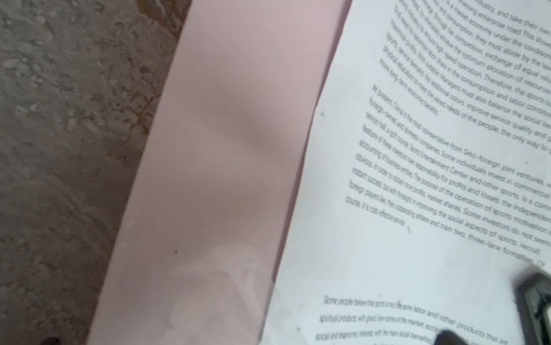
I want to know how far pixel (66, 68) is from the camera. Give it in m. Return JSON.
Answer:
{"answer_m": 0.108}
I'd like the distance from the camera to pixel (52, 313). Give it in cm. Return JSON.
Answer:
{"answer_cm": 11.1}
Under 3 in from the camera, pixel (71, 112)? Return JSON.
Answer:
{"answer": false}
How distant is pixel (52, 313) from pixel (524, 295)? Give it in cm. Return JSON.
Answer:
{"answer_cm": 21.0}
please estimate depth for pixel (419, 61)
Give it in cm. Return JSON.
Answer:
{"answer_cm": 18.2}
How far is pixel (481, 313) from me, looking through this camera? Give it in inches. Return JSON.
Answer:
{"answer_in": 8.6}
